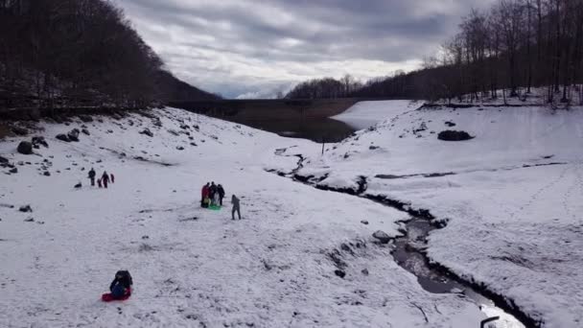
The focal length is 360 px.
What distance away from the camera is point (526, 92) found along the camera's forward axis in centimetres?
4209

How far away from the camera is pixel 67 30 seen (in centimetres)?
5191

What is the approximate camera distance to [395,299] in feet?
38.4

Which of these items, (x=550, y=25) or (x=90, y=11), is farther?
(x=90, y=11)

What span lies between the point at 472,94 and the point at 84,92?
4878 centimetres

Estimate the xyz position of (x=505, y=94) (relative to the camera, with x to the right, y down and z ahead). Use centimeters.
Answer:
(2647, -859, 4506)

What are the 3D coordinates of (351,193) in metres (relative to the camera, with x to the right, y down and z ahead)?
(4.44, 2.17, 27.02)

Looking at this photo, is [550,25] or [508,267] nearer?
[508,267]

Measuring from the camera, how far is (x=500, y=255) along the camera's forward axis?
1455 centimetres

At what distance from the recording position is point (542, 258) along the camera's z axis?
553 inches

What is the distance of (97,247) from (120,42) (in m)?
48.8

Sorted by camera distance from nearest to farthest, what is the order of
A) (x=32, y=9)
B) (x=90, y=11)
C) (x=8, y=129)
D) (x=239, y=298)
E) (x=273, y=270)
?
1. (x=239, y=298)
2. (x=273, y=270)
3. (x=8, y=129)
4. (x=32, y=9)
5. (x=90, y=11)

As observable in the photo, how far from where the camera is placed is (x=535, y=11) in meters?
41.3

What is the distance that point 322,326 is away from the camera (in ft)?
32.7

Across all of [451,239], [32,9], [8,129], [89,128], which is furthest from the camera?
[32,9]

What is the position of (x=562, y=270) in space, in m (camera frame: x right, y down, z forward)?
(9.69, 3.83, 13.05)

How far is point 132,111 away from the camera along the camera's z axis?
49406 millimetres

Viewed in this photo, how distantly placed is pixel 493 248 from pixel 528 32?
127 ft

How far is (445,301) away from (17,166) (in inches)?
969

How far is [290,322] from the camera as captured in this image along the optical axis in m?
10.1

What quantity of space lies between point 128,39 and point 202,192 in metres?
47.5

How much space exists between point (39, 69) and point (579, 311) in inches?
1700

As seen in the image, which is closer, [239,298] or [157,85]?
[239,298]
